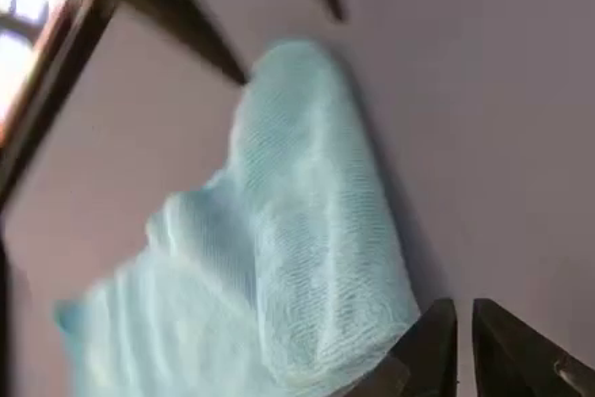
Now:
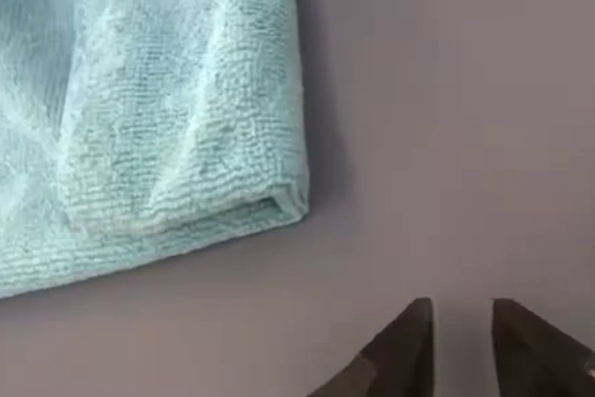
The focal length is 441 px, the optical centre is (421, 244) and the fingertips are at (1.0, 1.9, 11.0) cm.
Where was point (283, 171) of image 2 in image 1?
[395, 318]
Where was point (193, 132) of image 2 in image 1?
[331, 304]
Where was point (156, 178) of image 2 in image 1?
[317, 340]
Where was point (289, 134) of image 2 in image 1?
[394, 287]
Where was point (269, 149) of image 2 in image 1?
[381, 304]
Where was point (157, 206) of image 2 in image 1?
[322, 361]
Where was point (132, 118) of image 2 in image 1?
[295, 300]
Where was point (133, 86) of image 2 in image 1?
[291, 276]
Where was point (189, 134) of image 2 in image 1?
[329, 305]
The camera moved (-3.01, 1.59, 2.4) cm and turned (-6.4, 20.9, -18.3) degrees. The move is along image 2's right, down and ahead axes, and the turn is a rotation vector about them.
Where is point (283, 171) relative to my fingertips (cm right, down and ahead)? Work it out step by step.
In image 1: (395, 318)
Lens distortion: small
With the camera's turn undone = (395, 318) rotated by (6.4, -20.9, 18.3) degrees = (209, 233)
Shift in x = 209 − 283 = -74 px
Pixels from centre = 209 − 421 = -212 px
Depth = (focal length × move right − pixels from centre × move ahead) / shift = (441 × (-3.01) − (-212) × 2.4) / (-74) = (-1327.41 − (-508.8)) / (-74) = -818.61 / (-74) = 11.1 cm
Right of the camera = (x − centre x) × depth / focal length = (283 − 421) × 11.1 / 441 = -3.5 cm
Down from the camera = (y − centre y) × depth / focal length = (171 − 244) × 11.1 / 441 = -1.8 cm
Offset = (right, down, depth) − fingertips = (-3.5, -1.8, 11.1) − (1.0, 1.9, 11.0) = (-4.5, -3.7, 0.1) cm
Is that point where the fingertips would close? no
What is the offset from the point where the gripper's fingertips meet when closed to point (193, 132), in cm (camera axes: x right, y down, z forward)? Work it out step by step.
In image 1: (331, 304)
Lens distortion: small
With the camera's turn undone = (331, 304) rotated by (6.4, -20.9, 18.3) degrees = (135, 196)
Shift in y = 196 − 132 = 64 px
Pixels from centre = 196 − 244 = -48 px
Depth = (focal length × move down − pixels from centre × move ahead) / shift = (441 × 1.59 − (-48) × 2.4) / 64 = (701.19 − (-115.2)) / 64 = 816.39 / 64 = 12.8 cm
Right of the camera = (x − centre x) × depth / focal length = (193 − 421) × 12.8 / 441 = -6.6 cm
Down from the camera = (y − centre y) × depth / focal length = (132 − 244) × 12.8 / 441 = -3.3 cm
Offset = (right, down, depth) − fingertips = (-6.6, -3.3, 12.8) − (1.0, 1.9, 11.0) = (-7.6, -5.2, 1.8) cm
Is that point where the fingertips would close? no
